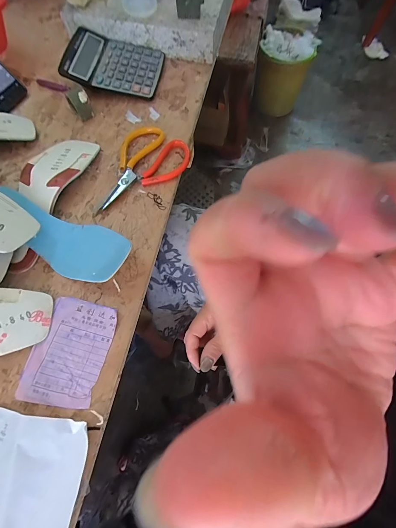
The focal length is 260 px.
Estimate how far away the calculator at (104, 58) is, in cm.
50.3
